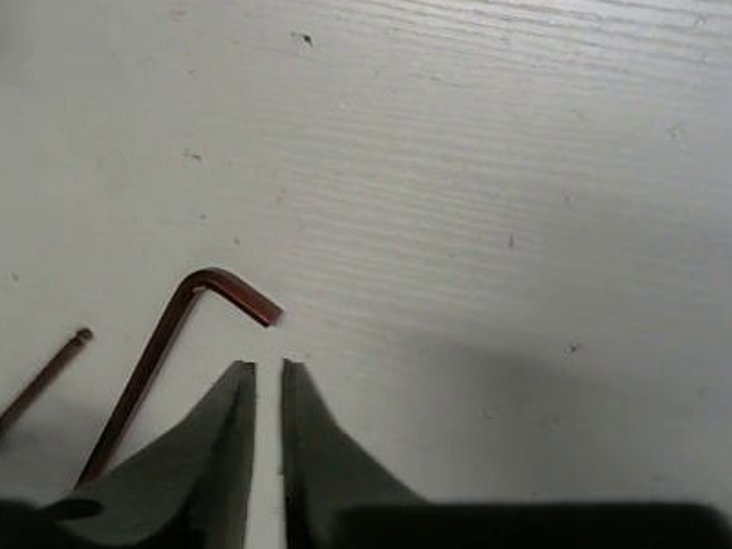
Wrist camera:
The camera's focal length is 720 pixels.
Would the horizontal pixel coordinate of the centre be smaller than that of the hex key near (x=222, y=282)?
no
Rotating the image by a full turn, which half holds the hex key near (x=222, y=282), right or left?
left
